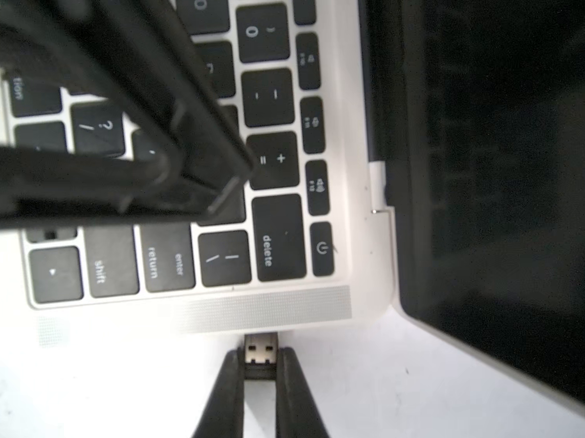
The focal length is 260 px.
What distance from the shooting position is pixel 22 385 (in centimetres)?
8.2

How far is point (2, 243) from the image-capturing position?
74 millimetres

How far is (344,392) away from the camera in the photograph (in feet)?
0.335

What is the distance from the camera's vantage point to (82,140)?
0.244 ft

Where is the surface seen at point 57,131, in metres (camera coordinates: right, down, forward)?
(-0.073, -0.025, 0.073)

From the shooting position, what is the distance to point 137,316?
0.083m

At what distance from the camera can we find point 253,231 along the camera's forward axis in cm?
8.7

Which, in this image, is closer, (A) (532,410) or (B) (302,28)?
(B) (302,28)

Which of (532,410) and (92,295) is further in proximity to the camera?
(532,410)

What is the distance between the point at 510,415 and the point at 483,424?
0.035 ft

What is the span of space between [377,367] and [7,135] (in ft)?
0.479

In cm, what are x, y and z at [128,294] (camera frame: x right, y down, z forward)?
(-5.5, 2.3, 8.2)

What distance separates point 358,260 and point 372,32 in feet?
0.226

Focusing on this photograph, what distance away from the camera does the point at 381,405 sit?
0.105 meters

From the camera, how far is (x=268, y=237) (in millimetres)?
88

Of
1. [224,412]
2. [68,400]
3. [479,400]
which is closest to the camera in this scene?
[224,412]

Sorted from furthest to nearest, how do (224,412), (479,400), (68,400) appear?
(479,400)
(68,400)
(224,412)

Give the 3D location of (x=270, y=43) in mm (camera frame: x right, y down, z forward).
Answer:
(-7, -51, 81)

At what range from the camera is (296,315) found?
3.60 inches

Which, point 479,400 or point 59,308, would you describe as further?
point 479,400

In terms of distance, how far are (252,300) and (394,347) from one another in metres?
0.057

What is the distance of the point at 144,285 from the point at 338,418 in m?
0.085

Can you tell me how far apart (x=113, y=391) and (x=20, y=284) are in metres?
0.047
